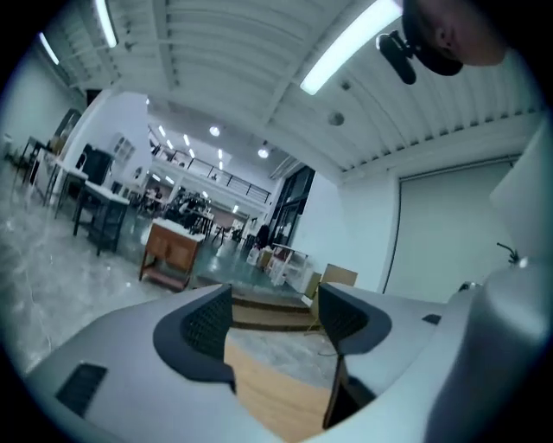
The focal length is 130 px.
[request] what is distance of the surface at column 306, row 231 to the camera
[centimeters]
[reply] approximately 325.7 centimeters
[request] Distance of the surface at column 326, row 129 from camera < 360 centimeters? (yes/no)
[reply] yes
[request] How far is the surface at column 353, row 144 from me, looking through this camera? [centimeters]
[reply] approximately 178.0 centimeters
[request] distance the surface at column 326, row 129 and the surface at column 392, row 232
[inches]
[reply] approximately 71.3 inches
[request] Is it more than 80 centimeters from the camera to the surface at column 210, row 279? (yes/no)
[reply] yes
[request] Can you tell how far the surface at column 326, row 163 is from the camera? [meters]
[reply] approximately 2.416 meters
